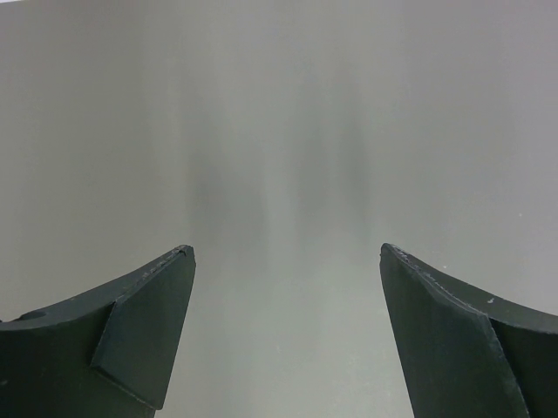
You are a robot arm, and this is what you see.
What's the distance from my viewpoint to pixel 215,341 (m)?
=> 0.273 m
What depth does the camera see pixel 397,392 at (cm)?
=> 26.9 cm
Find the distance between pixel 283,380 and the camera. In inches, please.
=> 10.7 in
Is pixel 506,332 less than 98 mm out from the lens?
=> Yes
